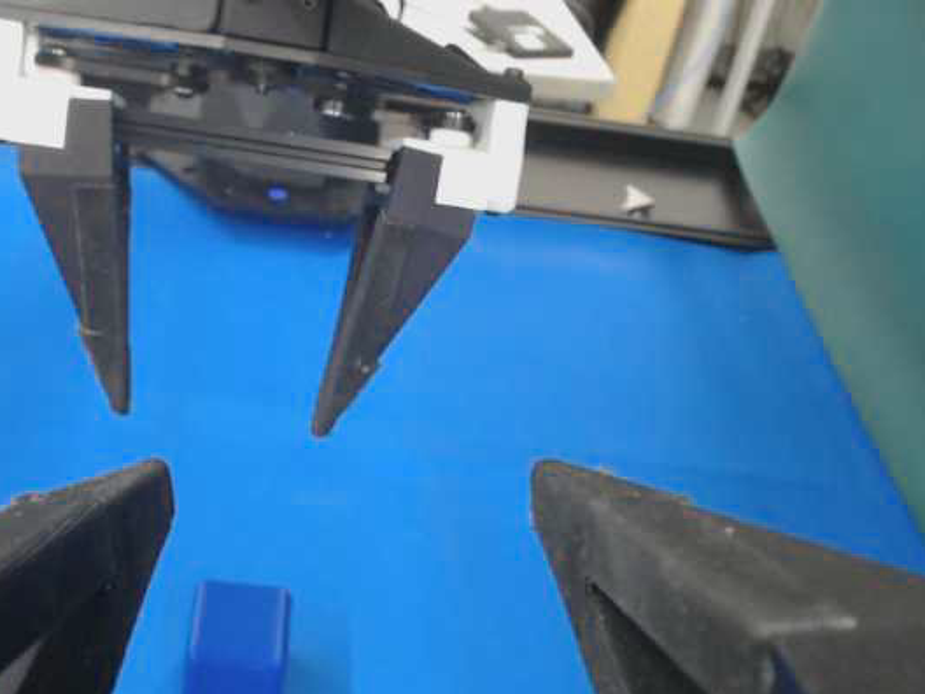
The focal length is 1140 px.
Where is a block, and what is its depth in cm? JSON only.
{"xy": [237, 651], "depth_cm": 42.6}
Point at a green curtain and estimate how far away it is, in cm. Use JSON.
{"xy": [866, 246], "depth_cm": 74.4}
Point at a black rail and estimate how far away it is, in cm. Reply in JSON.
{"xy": [673, 167], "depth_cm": 92.9}
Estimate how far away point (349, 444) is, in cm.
59.5
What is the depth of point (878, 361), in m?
0.695
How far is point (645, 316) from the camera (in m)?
0.742
